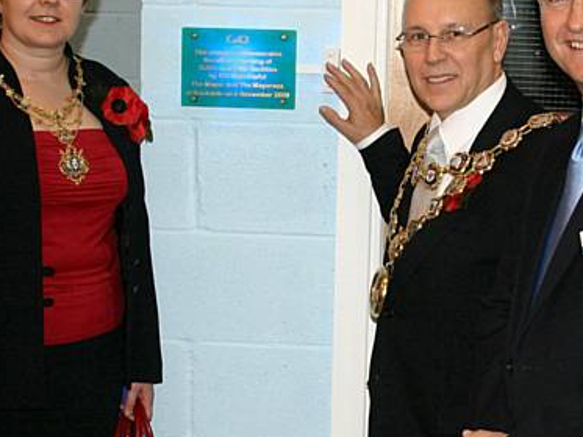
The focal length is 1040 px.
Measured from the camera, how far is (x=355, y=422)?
228 centimetres

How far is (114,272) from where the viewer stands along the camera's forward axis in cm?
208

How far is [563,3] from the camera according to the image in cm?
149

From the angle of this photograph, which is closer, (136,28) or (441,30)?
(441,30)

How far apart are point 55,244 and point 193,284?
0.42m

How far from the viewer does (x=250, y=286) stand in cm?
229

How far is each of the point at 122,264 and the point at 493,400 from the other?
2.82 ft

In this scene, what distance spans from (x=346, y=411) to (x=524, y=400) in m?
0.89

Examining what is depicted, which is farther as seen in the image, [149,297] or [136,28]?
[136,28]

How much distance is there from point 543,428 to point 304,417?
101 centimetres

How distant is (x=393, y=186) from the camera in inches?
82.9

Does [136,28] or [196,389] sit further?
[136,28]

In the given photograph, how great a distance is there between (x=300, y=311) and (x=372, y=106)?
1.57 feet

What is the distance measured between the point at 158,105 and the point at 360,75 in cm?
45

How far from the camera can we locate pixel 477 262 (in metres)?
1.74

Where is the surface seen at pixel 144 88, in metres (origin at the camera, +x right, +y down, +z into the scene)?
(-0.32, -0.29, 2.28)

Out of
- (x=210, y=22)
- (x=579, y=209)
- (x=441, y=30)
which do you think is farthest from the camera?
(x=210, y=22)

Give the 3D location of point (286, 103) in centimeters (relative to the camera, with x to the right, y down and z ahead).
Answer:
(-1, -25, 223)

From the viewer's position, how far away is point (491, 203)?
1750 millimetres

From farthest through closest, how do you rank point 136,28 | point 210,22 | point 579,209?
1. point 136,28
2. point 210,22
3. point 579,209

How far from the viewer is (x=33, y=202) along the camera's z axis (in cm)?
192

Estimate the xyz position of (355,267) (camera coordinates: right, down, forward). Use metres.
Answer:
(0.14, 0.11, 2.25)

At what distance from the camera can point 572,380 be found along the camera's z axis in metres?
1.39
